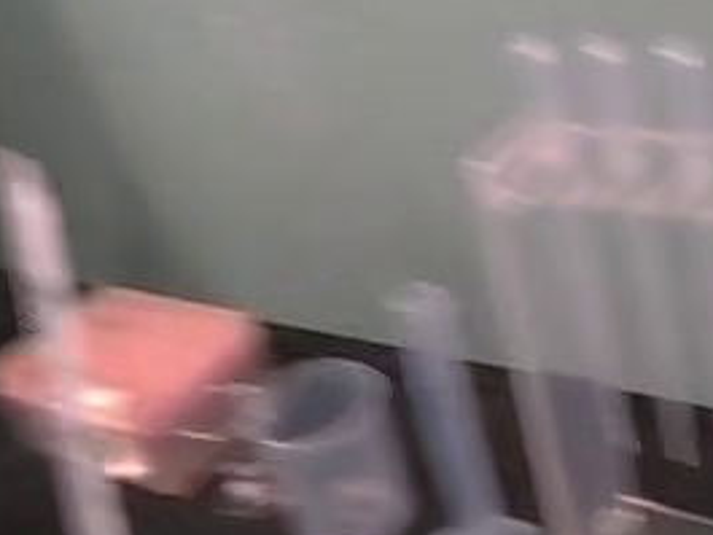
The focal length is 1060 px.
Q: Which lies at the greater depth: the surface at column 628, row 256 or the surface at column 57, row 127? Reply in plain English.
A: Probably the surface at column 57, row 127.
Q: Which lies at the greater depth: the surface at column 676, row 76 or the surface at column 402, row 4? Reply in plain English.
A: Probably the surface at column 402, row 4.
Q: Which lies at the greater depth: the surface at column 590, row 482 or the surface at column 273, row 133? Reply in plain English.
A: Probably the surface at column 273, row 133.
